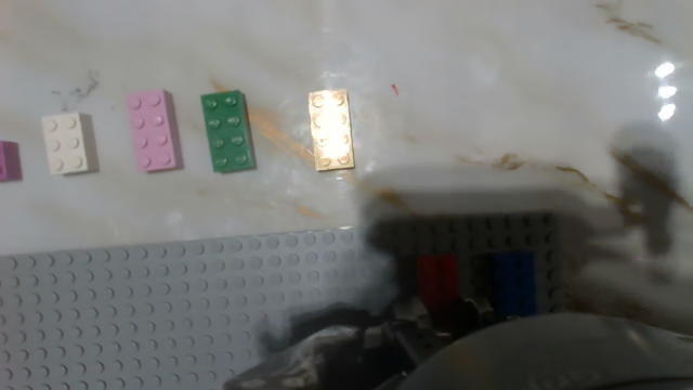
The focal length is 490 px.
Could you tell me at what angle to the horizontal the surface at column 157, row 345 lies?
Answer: 3°.
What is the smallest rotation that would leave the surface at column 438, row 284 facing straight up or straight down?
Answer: 1°.
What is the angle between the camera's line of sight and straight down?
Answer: 3°.
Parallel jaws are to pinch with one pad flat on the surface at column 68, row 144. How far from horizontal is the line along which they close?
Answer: 87°.
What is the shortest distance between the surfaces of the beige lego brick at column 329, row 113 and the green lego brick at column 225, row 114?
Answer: 1 inch.
